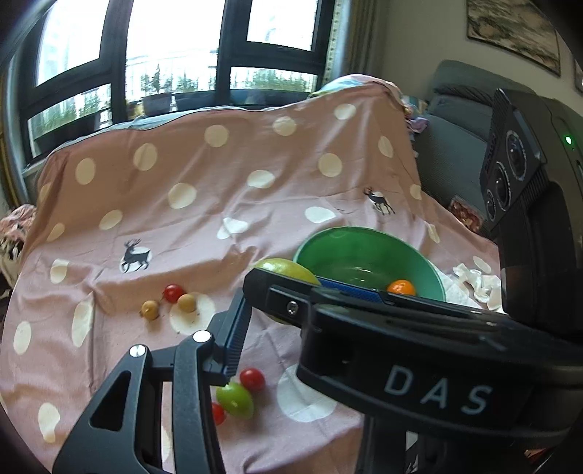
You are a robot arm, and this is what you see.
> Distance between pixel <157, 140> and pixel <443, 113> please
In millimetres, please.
Best guess: 1064 millimeters.
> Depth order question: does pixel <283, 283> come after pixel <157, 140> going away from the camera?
No.
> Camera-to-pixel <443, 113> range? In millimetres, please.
Roughly 689 millimeters.
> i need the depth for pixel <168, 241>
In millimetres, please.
I'd say 373 millimeters.
